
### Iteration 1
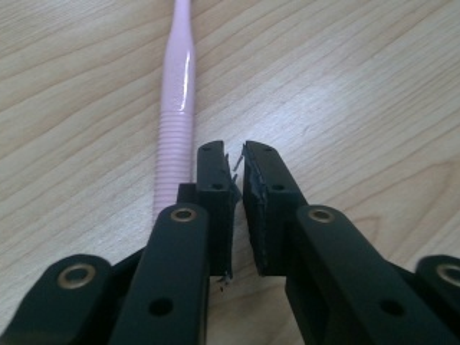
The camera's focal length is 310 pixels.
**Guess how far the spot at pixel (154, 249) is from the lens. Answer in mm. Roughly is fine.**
63mm

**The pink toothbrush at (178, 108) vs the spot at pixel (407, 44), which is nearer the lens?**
the pink toothbrush at (178, 108)

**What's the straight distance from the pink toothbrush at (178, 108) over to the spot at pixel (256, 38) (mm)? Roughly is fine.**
53mm


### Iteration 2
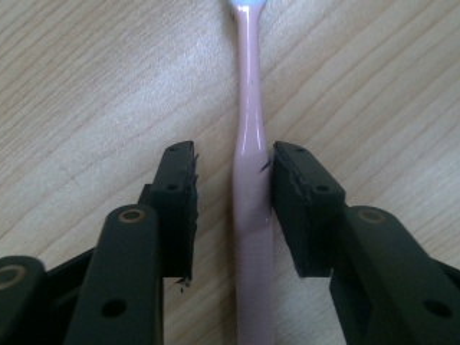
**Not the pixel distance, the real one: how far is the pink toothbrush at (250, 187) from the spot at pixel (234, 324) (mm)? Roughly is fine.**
58mm

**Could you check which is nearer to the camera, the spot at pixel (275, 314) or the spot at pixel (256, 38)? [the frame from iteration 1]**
the spot at pixel (275, 314)

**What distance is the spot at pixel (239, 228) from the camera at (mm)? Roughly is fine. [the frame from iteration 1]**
102mm


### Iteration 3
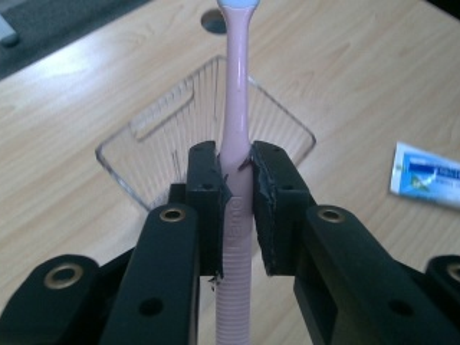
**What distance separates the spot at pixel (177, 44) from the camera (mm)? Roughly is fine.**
372mm


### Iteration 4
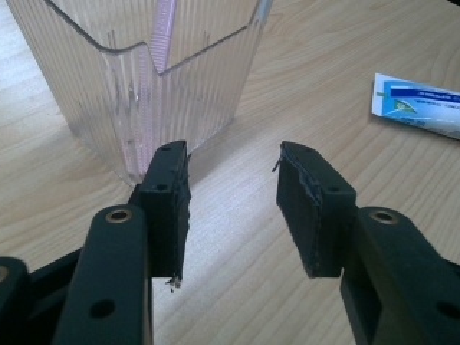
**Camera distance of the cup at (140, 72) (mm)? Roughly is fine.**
123mm

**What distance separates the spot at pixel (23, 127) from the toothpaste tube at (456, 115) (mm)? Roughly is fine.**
324mm

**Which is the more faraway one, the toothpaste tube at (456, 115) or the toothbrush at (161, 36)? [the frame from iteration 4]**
the toothpaste tube

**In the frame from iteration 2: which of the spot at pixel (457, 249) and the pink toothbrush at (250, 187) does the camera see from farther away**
the spot at pixel (457, 249)

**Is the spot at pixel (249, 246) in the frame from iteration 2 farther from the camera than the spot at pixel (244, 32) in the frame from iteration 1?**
no

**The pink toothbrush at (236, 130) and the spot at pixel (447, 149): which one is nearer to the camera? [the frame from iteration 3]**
the pink toothbrush at (236, 130)

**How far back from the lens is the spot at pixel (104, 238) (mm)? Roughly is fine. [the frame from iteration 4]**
66mm

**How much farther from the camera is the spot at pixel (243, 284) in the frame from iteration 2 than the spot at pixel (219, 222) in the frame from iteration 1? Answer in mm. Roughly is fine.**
30mm

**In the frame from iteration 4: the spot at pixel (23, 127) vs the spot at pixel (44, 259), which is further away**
the spot at pixel (23, 127)

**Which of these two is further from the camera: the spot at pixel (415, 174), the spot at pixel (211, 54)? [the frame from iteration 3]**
the spot at pixel (211, 54)

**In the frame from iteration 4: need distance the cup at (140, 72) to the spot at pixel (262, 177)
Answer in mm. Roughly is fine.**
119mm

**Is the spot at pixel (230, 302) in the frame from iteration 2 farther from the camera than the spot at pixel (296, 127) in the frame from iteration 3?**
no

